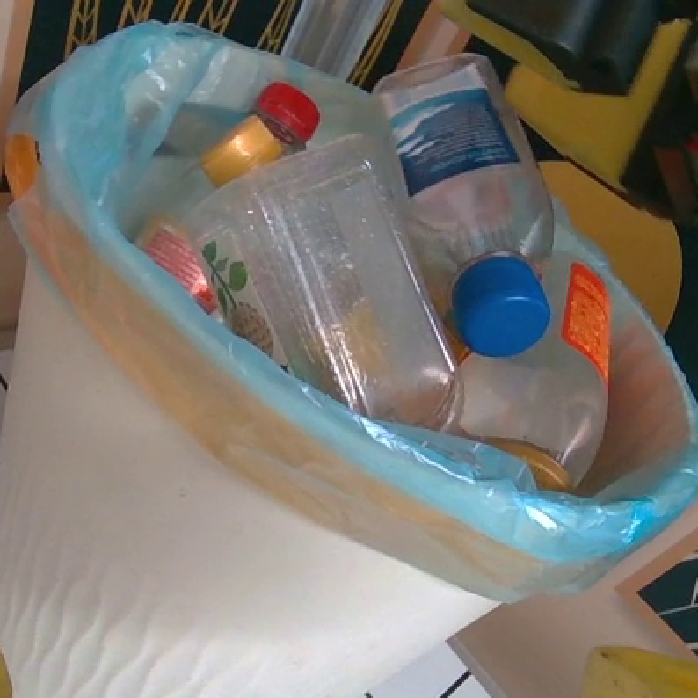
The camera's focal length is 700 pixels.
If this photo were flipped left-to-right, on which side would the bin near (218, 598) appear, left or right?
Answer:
right
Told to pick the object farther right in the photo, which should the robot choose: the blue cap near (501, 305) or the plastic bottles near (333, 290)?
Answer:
the blue cap
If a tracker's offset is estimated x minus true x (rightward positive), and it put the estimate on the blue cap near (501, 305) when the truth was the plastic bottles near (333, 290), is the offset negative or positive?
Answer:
positive
